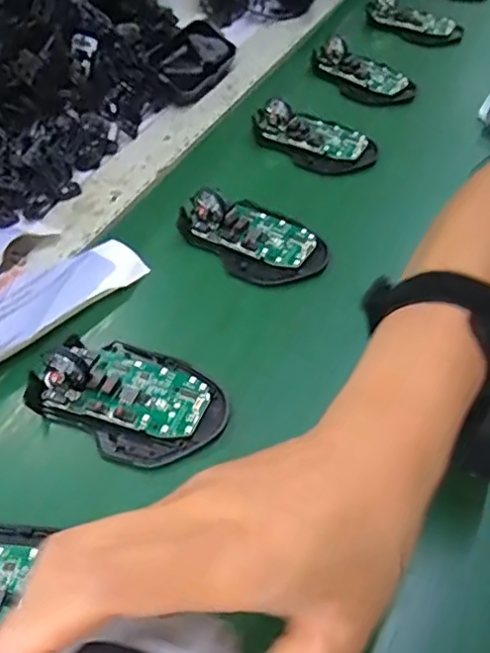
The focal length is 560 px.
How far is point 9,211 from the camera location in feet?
1.512

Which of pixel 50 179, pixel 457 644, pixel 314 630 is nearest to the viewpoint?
pixel 314 630

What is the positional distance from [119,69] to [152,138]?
0.087 meters

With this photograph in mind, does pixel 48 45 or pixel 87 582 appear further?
pixel 48 45

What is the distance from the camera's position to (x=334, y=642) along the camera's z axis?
0.154 metres

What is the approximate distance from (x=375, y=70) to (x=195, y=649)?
590 mm

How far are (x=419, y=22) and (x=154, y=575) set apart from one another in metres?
0.730

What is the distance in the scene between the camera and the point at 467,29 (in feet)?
2.297

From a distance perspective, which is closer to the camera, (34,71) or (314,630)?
(314,630)

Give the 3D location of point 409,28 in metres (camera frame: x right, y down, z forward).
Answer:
(0.198, -0.348, 0.690)

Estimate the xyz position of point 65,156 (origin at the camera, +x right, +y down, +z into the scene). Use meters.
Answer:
(-0.137, -0.129, 0.478)

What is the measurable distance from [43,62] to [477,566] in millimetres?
532

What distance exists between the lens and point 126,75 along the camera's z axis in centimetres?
57.6

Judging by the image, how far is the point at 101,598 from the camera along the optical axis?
5.20 inches

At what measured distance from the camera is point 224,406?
33.7 cm

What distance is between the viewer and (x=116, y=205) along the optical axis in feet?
1.542

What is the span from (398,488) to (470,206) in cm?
14.5

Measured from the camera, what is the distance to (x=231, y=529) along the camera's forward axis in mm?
152

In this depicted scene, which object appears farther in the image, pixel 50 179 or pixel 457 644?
pixel 50 179

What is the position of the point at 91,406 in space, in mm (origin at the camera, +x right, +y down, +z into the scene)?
(-86, 47, 327)

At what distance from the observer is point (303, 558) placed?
154 mm

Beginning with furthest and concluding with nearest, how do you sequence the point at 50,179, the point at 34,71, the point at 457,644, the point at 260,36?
the point at 260,36 → the point at 34,71 → the point at 50,179 → the point at 457,644

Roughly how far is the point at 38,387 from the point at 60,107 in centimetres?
30.9
